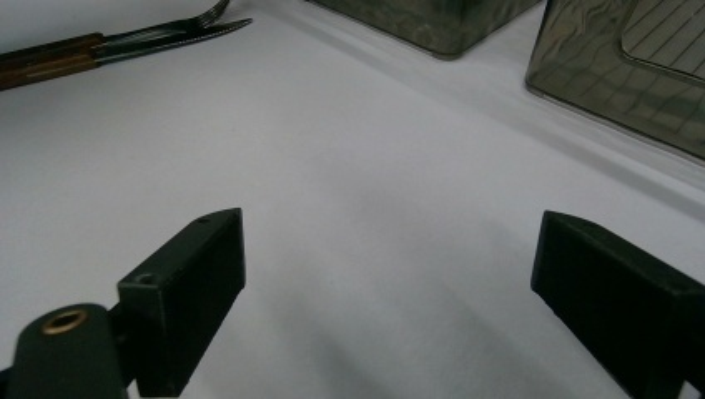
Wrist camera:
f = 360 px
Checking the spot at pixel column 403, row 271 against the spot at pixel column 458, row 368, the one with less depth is the spot at pixel column 458, row 368.
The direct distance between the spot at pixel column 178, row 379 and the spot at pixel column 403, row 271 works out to 8.5 centimetres.
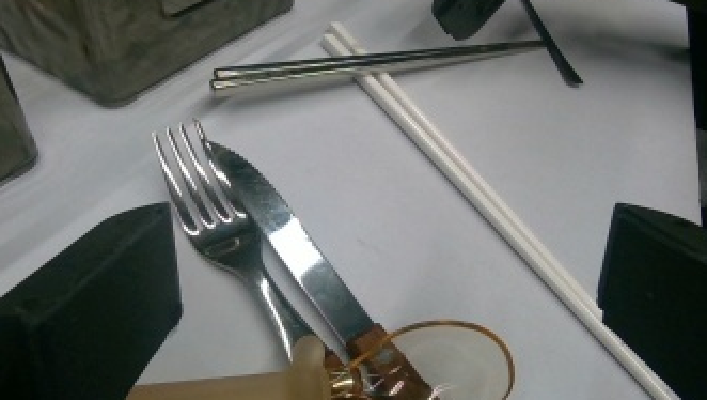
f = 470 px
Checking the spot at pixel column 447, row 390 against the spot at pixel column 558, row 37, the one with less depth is the spot at pixel column 447, row 390.
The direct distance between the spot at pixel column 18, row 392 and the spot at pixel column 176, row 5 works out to 19.4 centimetres.
